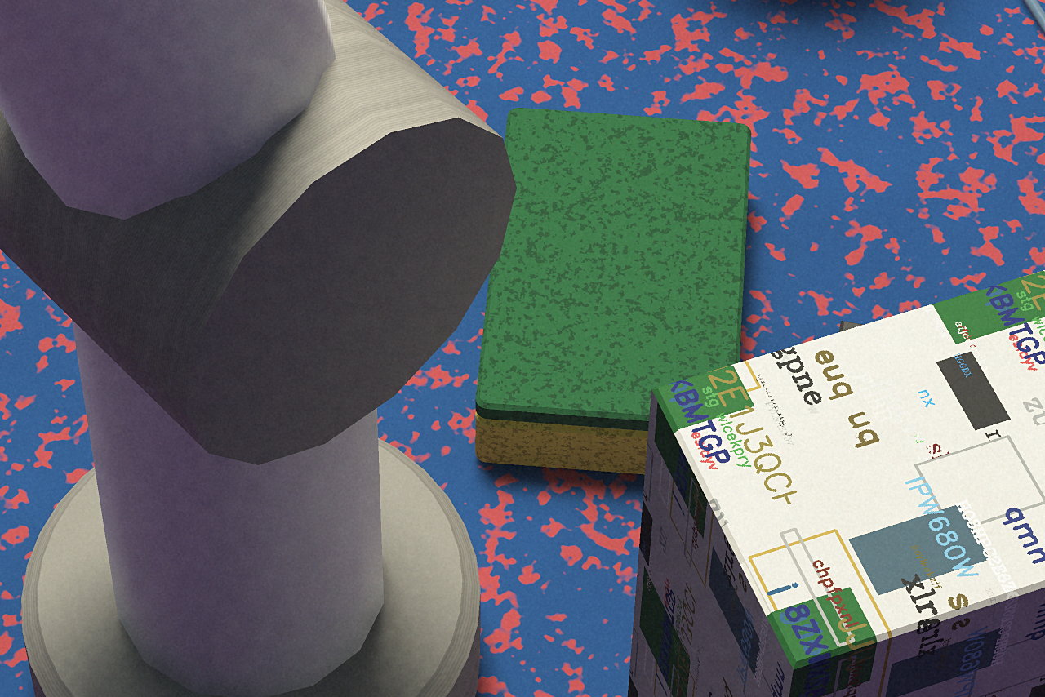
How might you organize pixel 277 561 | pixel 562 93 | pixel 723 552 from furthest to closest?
pixel 562 93 → pixel 277 561 → pixel 723 552

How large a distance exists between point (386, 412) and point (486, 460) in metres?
0.029

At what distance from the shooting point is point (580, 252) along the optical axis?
0.789 m

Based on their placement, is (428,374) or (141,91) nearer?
(141,91)

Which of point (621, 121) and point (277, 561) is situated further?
point (621, 121)

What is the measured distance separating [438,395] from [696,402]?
0.849 ft

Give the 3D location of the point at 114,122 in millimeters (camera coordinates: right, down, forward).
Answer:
(-67, -37, 539)

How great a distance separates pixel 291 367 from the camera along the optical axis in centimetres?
58.6

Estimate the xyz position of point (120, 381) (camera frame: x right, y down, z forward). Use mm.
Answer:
(-76, 6, 620)

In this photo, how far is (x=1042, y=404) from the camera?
540 mm

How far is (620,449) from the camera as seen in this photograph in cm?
77.0

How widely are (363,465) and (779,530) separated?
0.513 feet

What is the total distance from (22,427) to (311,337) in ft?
0.718

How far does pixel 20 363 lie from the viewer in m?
0.797

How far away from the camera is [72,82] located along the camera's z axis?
529 millimetres

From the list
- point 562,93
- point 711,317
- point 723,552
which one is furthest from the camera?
point 562,93

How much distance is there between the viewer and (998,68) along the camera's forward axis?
86.0 centimetres

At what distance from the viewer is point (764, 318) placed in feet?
2.653

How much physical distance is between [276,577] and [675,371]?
0.140m

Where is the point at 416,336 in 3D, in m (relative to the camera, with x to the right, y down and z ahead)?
(-0.020, -0.002, 0.611)

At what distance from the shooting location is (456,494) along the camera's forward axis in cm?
77.5

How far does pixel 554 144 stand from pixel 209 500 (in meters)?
0.199
